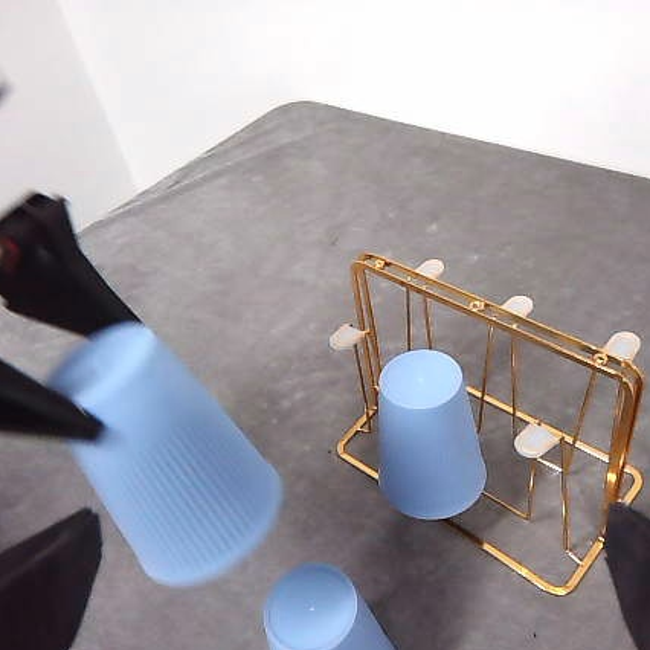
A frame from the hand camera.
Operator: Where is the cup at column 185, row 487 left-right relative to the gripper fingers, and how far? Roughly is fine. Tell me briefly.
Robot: Something like 3 inches left.
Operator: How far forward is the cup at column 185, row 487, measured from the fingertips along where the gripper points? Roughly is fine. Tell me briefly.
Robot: Close to 6 inches.
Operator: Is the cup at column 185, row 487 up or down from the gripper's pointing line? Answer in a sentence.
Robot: It's down in the gripper's frame.
